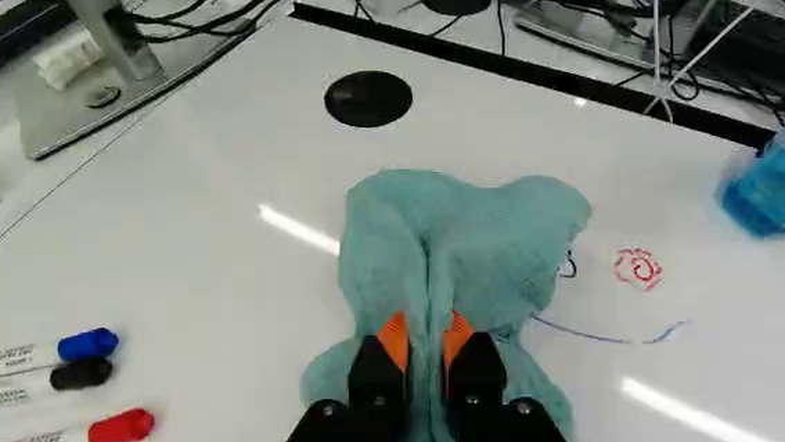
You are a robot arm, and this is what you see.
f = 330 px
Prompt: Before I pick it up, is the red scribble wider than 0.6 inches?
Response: Yes

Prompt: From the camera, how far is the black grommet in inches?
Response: About 13.2 inches

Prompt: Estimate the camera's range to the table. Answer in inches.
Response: About 9.2 inches

